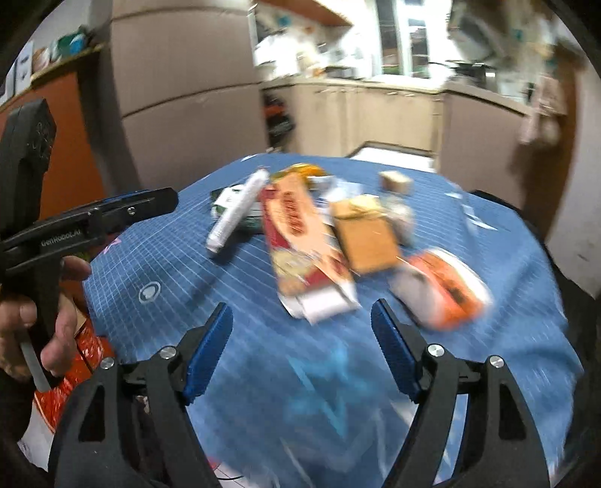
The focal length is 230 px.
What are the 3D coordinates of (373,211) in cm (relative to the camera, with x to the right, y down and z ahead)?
(8.0, -4.0, 24.8)

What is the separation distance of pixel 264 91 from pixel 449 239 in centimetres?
133.0

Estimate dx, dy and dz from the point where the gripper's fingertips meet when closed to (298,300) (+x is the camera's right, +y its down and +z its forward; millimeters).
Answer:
(-5, 11, 75)

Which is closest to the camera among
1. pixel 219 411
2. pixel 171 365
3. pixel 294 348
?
pixel 171 365

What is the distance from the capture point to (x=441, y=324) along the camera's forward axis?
0.546 feet

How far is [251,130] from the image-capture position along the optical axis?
2.706 feet

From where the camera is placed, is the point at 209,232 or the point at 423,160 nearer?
the point at 209,232

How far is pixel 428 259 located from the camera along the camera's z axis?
0.20 metres

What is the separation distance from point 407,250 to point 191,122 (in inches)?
27.79

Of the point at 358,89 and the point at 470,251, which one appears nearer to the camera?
the point at 470,251

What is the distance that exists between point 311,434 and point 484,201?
62.5 cm

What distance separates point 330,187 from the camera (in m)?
0.30

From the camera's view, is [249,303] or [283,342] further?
[249,303]

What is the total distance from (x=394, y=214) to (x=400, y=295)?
0.10m

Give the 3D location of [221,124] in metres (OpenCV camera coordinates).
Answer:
(-0.285, -0.433, 0.692)

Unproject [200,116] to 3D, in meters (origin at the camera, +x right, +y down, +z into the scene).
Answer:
(-0.332, -0.426, 0.603)

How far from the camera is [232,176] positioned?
51.2cm

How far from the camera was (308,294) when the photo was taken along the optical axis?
0.20m

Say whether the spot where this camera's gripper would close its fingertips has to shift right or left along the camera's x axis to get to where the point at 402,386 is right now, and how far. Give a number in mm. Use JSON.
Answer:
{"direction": "right", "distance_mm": 37}

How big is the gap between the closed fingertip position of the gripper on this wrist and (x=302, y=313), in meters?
0.08

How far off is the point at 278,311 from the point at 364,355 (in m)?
0.09

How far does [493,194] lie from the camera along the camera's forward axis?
83.5 cm

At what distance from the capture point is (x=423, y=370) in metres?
0.07

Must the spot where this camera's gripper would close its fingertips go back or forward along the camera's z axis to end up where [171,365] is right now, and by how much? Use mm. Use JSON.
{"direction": "back", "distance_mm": 66}

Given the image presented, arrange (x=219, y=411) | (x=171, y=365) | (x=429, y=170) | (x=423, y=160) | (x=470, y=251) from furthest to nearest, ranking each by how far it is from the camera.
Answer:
(x=423, y=160), (x=429, y=170), (x=470, y=251), (x=219, y=411), (x=171, y=365)

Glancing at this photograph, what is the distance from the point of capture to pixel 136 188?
55.1 cm

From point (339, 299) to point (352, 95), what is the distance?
85.72 inches
